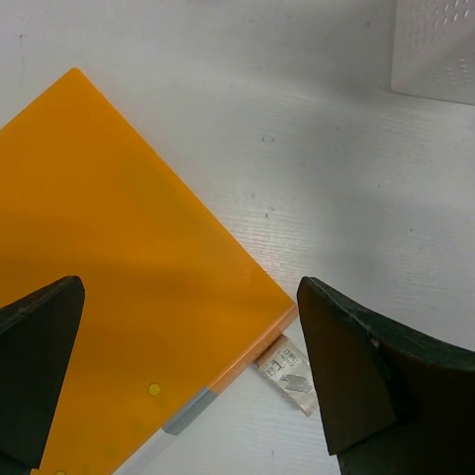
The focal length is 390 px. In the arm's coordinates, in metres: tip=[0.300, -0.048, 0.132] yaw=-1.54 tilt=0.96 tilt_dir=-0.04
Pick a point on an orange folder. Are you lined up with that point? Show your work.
Orange folder: at (53, 248)
Spot straight below the gripper: (178, 278)
Offset right in the picture ~ -0.086 m
Offset up in the picture ~ 0.021 m
Picture right, in the arm's axes = (cos(yaw), sin(yaw)) = (cos(-1.54), sin(-1.54)) = (0.031, -1.000)
Picture up, in the arm's axes = (-sin(yaw), cos(yaw)) = (1.000, 0.031)
Move = offset right * picture right + offset up * picture up = -0.086 * (0.031, -1.000) + 0.021 * (1.000, 0.031) = (0.018, 0.087) m
Target = tip + move = (0.300, -0.048) + (0.018, 0.087) = (0.318, 0.039) m
Distance to move = sqrt(0.018**2 + 0.087**2) = 0.089 m
Lined up (within 0.02 m)? 0.089 >= 0.02, so no
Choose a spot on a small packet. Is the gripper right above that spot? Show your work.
Small packet: at (289, 371)
Spot straight below the gripper: (178, 278)
Offset right in the picture ~ 0.079 m
Offset up in the picture ~ -0.067 m
Picture right, in the arm's axes = (cos(yaw), sin(yaw)) = (cos(-1.54), sin(-1.54)) = (0.031, -1.000)
Picture up, in the arm's axes = (-sin(yaw), cos(yaw)) = (1.000, 0.031)
Move = offset right * picture right + offset up * picture up = 0.079 * (0.031, -1.000) + (-0.067) * (1.000, 0.031) = (-0.065, -0.081) m
Target = tip + move = (0.300, -0.048) + (-0.065, -0.081) = (0.235, -0.129) m
Distance to move = sqrt((-0.065)**2 + (-0.081)**2) = 0.104 m
Lined up (within 0.02 m)? 0.104 >= 0.02, so no
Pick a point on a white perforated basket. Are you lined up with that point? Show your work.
White perforated basket: at (458, 45)
Spot straight below the gripper: (178, 278)
Offset right in the picture ~ 0.172 m
Offset up in the picture ~ 0.144 m
Picture right, in the arm's axes = (cos(yaw), sin(yaw)) = (cos(-1.54), sin(-1.54)) = (0.031, -1.000)
Picture up, in the arm's axes = (-sin(yaw), cos(yaw)) = (1.000, 0.031)
Move = offset right * picture right + offset up * picture up = 0.172 * (0.031, -1.000) + 0.144 * (1.000, 0.031) = (0.149, -0.168) m
Target = tip + move = (0.300, -0.048) + (0.149, -0.168) = (0.449, -0.216) m
Distance to move = sqrt(0.149**2 + (-0.168)**2) = 0.225 m
Lined up (within 0.02 m)? 0.225 >= 0.02, so no
